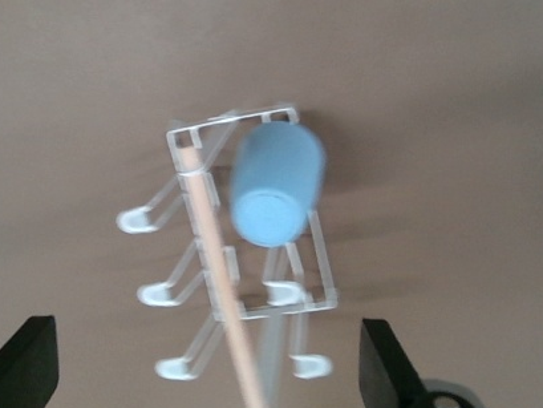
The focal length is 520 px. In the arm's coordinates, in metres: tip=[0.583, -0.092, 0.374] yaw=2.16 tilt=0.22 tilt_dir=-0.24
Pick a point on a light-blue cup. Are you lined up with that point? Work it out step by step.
Light-blue cup: pixel (279, 168)
Where the gripper would land: (279, 158)
Gap right in the image ≈ 0.000 m
Gap up in the image ≈ -0.005 m
Image right, in the arm's axes = (cos(yaw), sin(yaw)) = (cos(2.16), sin(2.16)) = (-0.556, 0.831)
Image up, in the arm's axes = (-sin(yaw), cos(yaw)) = (-0.831, -0.556)
Move = gap right × image right + gap up × image up = 0.000 × (-0.556, 0.831) + (-0.005) × (-0.831, -0.556) = (0.004, 0.003) m
Target = tip + move = (0.583, -0.092) + (0.004, 0.003) = (0.587, -0.089) m
Distance to move = √(0.004² + 0.003²) = 0.005 m
Lined up (within 0.02 m)? 0.005 < 0.02, so yes
